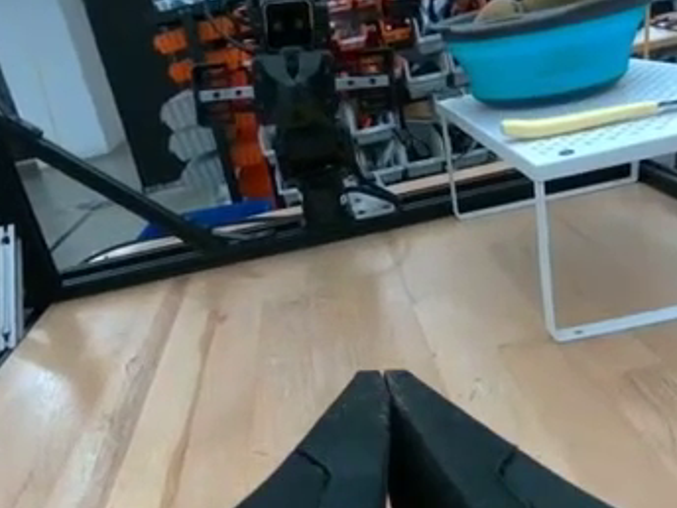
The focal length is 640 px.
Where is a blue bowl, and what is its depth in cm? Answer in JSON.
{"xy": [544, 56], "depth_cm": 52.0}
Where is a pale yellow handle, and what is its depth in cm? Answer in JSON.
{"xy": [575, 123], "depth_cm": 45.8}
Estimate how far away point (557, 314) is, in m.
0.50
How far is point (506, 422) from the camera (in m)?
0.40
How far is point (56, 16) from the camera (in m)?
4.59
